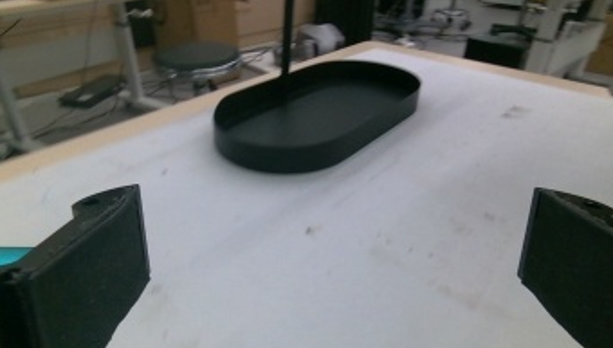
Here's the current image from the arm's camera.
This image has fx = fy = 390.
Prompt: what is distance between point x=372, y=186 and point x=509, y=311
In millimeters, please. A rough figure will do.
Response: About 147 mm.

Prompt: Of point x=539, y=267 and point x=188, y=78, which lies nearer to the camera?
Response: Going with point x=539, y=267.

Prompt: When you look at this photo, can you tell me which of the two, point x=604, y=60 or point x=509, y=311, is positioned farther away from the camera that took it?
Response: Point x=604, y=60 is the farther one.

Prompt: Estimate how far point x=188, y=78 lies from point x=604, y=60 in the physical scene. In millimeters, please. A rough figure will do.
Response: Roughly 2894 mm in a straight line.

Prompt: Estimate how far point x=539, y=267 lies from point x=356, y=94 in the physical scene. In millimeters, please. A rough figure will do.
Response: I'd say 468 mm.

